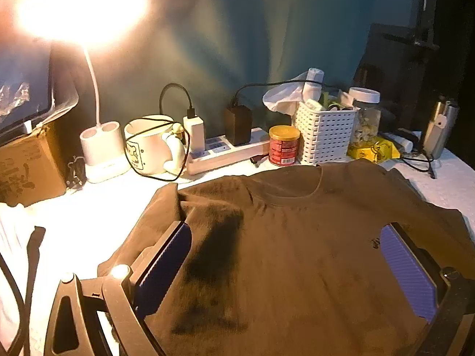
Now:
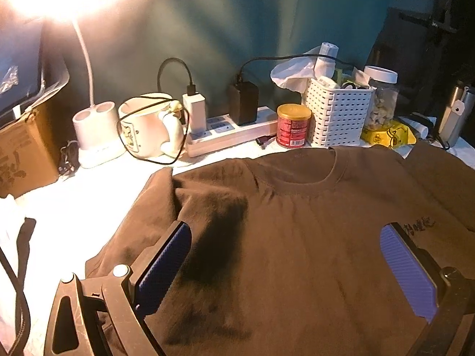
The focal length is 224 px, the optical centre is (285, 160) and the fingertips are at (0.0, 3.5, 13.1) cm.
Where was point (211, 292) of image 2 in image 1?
[212, 288]
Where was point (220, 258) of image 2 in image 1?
[220, 260]
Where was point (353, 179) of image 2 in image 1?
[338, 192]
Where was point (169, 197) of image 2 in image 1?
[175, 208]
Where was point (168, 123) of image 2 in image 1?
[170, 143]
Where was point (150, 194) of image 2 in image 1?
[158, 206]
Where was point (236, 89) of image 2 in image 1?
[232, 113]
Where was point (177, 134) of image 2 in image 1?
[179, 153]
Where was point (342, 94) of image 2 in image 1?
[327, 116]
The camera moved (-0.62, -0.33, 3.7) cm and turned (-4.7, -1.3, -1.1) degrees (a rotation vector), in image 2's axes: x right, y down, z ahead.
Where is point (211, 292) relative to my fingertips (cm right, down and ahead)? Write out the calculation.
Same point in image 1: (212, 288)
Lens distortion: large, but it mostly cancels out here
Corrected for the turn = (212, 288) rotated by (4.7, 1.3, 1.1) degrees = (218, 263)
Parallax in y = 263 - 292 = -29 px
Pixels from centre = 263 - 160 = 103 px
Depth = (focal length * move down - pixels from centre * move ahead) / parallax = (224 * (-0.33) - 103 * 3.7) / (-29) = (-73.92 - 381.1) / (-29) = -455.02 / (-29) = 15.7 cm
Right of the camera ~ -6.3 cm
Down from the camera ~ 11.1 cm
From the fingertips = (right, down, depth) - fingertips = (-6.3, 11.1, 15.7) - (0.0, 3.5, 13.1) = (-6.3, 7.6, 2.6) cm
Would closing now pinch that exact spot? no
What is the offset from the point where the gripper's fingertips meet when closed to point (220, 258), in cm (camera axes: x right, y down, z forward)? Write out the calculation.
Same point in image 1: (220, 260)
Lens distortion: too large to triangulate
Estimated depth ~ 18.7 cm
Right of the camera ~ -6.0 cm
Down from the camera ~ 9.1 cm
From the fingertips = (right, down, depth) - fingertips = (-6.0, 9.1, 18.7) - (0.0, 3.5, 13.1) = (-6.0, 5.6, 5.6) cm
Would closing now pinch that exact spot? no
